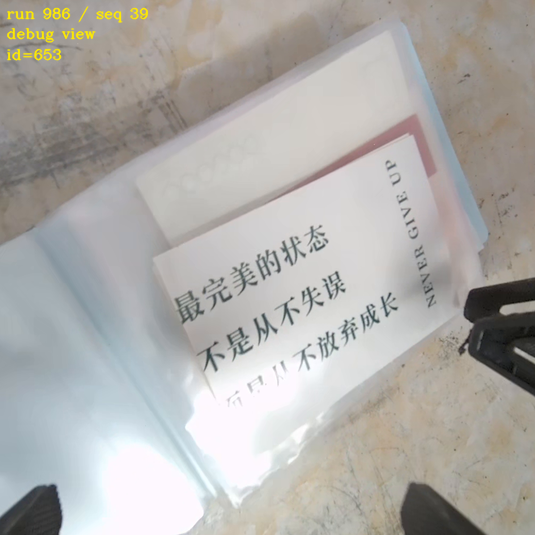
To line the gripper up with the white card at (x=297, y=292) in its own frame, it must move 2.1 cm up.
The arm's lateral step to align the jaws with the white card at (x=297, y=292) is 2.8 cm to the right.
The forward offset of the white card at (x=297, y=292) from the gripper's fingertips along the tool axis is 8.2 cm.
